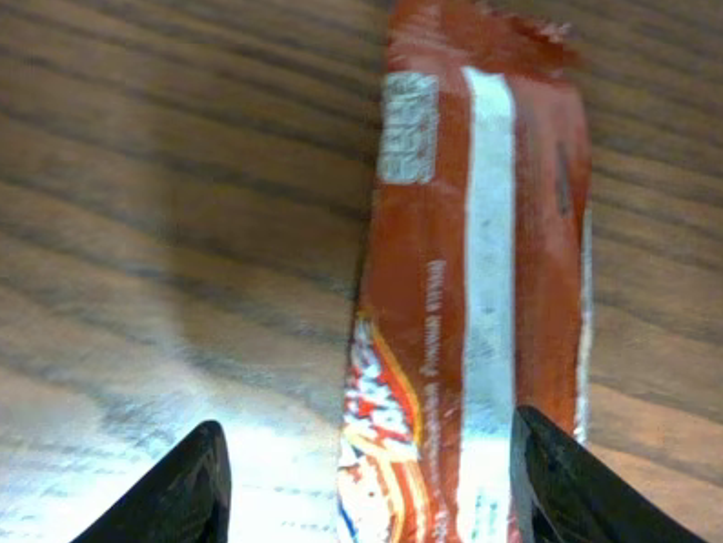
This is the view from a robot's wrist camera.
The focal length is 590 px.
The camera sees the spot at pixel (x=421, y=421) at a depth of 4.5 inches.
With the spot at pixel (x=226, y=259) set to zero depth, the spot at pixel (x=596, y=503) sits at -2.4 inches.
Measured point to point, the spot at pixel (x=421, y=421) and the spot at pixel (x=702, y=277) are 3.2 inches apart.
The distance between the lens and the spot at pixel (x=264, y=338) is 5.1 inches.
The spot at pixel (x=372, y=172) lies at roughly 5.1 inches from the camera.
